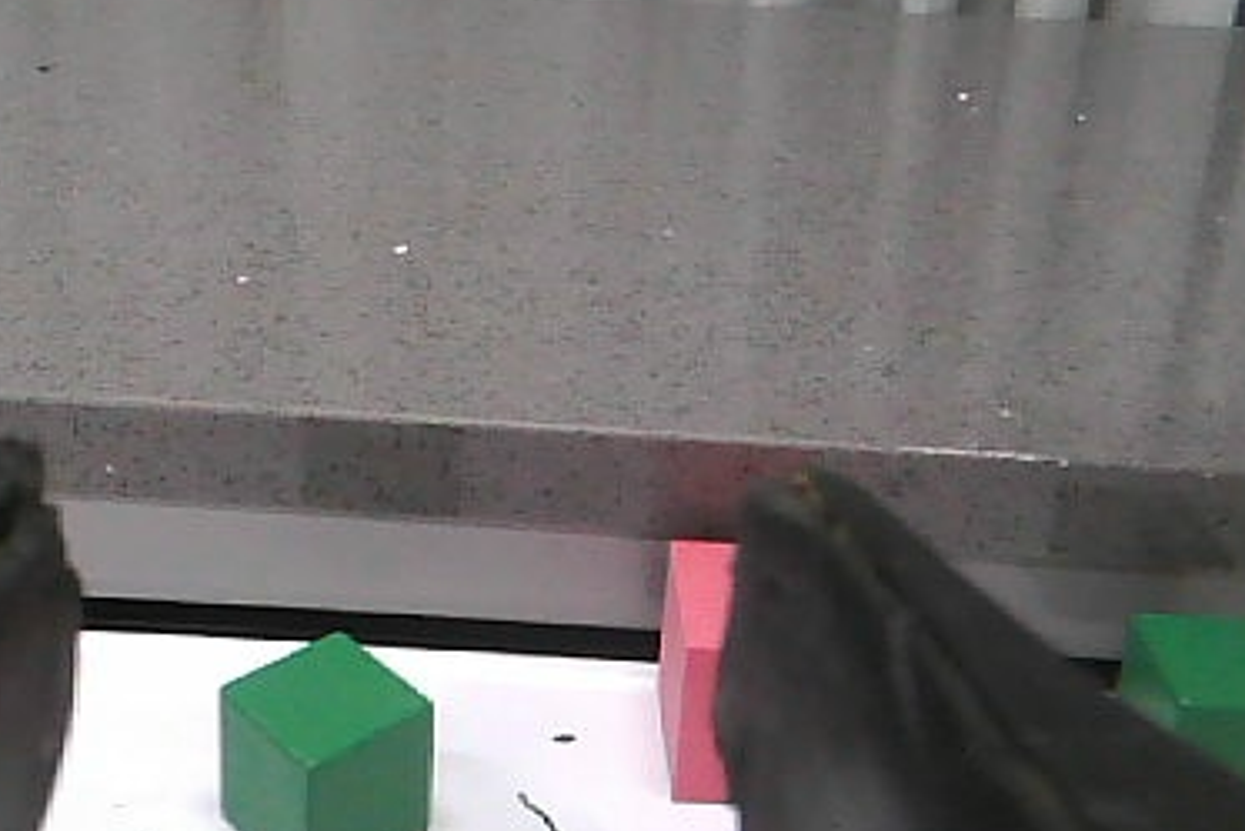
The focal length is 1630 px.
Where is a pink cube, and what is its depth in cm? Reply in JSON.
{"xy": [699, 582], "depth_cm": 54.8}
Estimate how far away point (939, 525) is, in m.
0.576
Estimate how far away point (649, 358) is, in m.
0.627
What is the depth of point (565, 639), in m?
0.612
